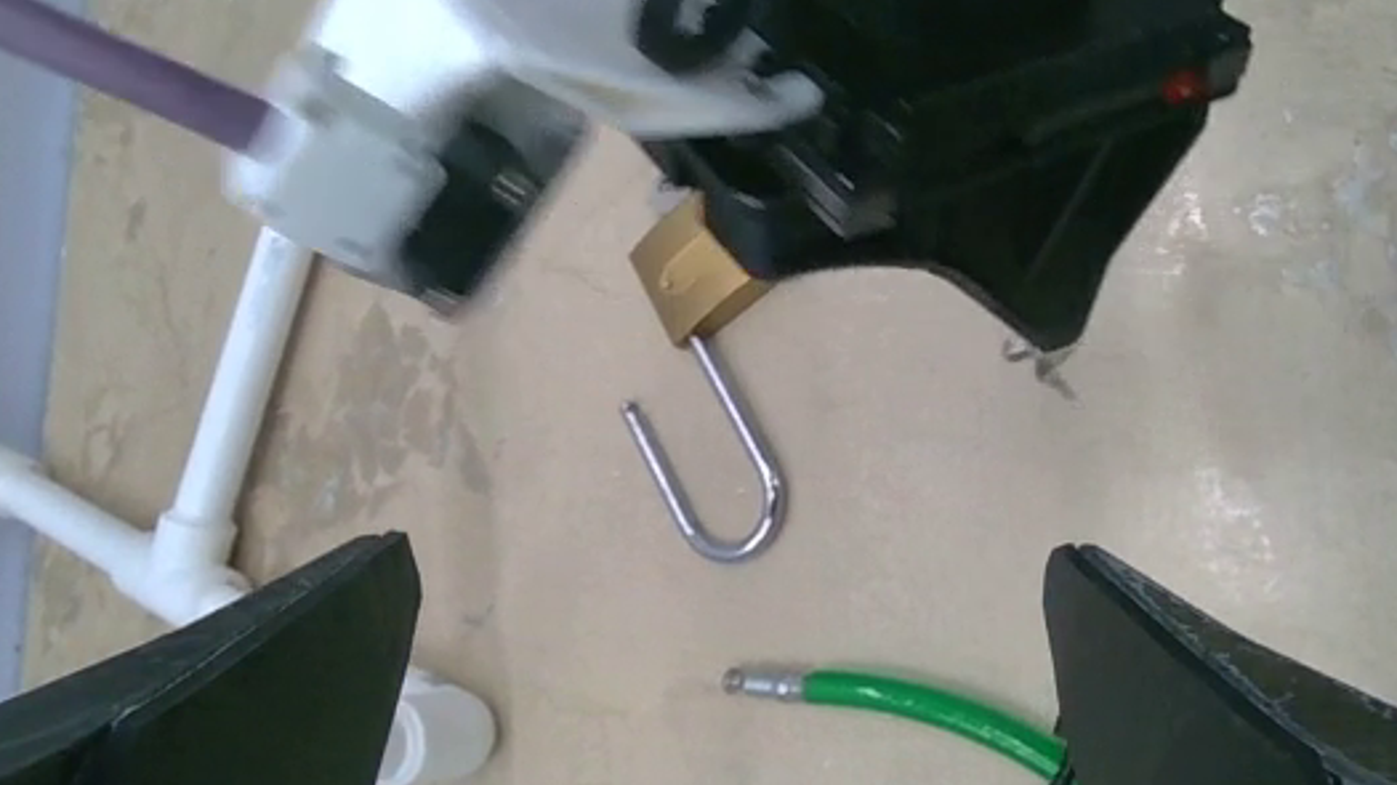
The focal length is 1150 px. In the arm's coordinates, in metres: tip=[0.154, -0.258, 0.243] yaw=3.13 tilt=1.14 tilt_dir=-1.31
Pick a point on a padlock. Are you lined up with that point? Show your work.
Padlock: at (695, 280)
Where the gripper would land if lowered straight down: (1146, 611)
Offset right in the image: about -0.151 m
Offset up in the image: about 0.122 m
Image right, in the arm's axes = (cos(yaw), sin(yaw)) = (cos(3.13), sin(3.13)) = (-1.000, 0.012)
Image up, in the arm's axes = (-sin(yaw), cos(yaw)) = (-0.012, -1.000)
Move = offset right * image right + offset up * image up = -0.151 * (-1.000, 0.012) + 0.122 * (-0.012, -1.000) = (0.150, -0.124) m
Target = tip + move = (0.154, -0.258) + (0.150, -0.124) = (0.304, -0.382) m
Distance to move = sqrt(0.150^2 + (-0.124)^2) = 0.195 m
Lined up (within 0.02 m)? 0.195 >= 0.02, so no
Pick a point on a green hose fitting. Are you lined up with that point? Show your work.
Green hose fitting: at (874, 693)
Where the gripper would land if lowered straight down: (1146, 611)
Offset right in the image: about -0.087 m
Offset up in the image: about -0.025 m
Image right, in the arm's axes = (cos(yaw), sin(yaw)) = (cos(3.13), sin(3.13)) = (-1.000, 0.012)
Image up, in the arm's axes = (-sin(yaw), cos(yaw)) = (-0.012, -1.000)
Move = offset right * image right + offset up * image up = -0.087 * (-1.000, 0.012) + (-0.025) * (-0.012, -1.000) = (0.087, 0.024) m
Target = tip + move = (0.154, -0.258) + (0.087, 0.024) = (0.241, -0.234) m
Distance to move = sqrt(0.087^2 + 0.024^2) = 0.090 m
Lined up (within 0.02 m)? 0.090 >= 0.02, so no
